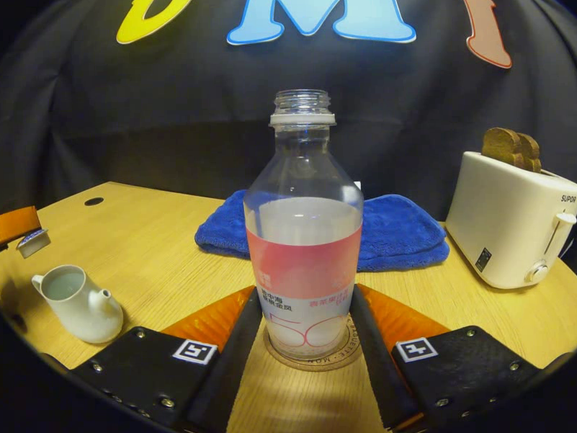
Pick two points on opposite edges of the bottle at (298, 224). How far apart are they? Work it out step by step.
Physical span ≈ 4.9 cm
Opposite edges: (245, 224), (361, 224)
Apparent span = 361 − 245 = 116 px
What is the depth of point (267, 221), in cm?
8.8
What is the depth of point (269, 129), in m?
0.402
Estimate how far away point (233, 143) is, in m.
0.427
